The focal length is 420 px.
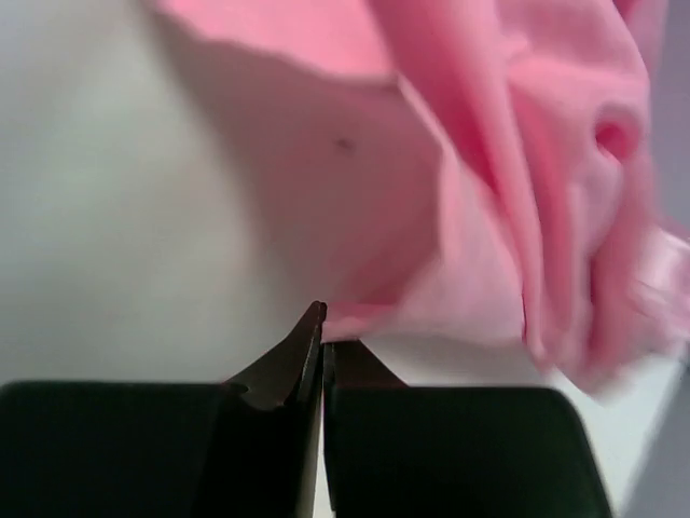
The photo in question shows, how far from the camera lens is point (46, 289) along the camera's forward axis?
0.835 ft

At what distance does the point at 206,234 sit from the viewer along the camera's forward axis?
297mm

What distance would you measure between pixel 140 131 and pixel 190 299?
0.394 ft

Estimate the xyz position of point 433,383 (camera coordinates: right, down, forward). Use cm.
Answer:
(7.4, 9.9, 35.3)

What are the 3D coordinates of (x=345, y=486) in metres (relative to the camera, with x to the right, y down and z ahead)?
(0.000, 0.015, 0.029)

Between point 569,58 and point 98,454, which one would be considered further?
point 569,58

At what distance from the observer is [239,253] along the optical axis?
305 millimetres

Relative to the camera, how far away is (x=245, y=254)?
30.6 centimetres

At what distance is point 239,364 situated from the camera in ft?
0.969

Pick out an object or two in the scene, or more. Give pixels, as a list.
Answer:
- pillowcase (474, 248)
- pillow (474, 270)

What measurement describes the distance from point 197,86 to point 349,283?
0.588 ft

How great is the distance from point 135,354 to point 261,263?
102 millimetres

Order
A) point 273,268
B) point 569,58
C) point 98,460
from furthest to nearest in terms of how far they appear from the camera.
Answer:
point 273,268
point 569,58
point 98,460

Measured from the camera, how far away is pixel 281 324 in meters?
0.311

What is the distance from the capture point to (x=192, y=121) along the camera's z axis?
300 mm

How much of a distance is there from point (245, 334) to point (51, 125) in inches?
7.21

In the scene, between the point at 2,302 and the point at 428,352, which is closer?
the point at 2,302

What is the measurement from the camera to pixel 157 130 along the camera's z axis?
29.1 cm
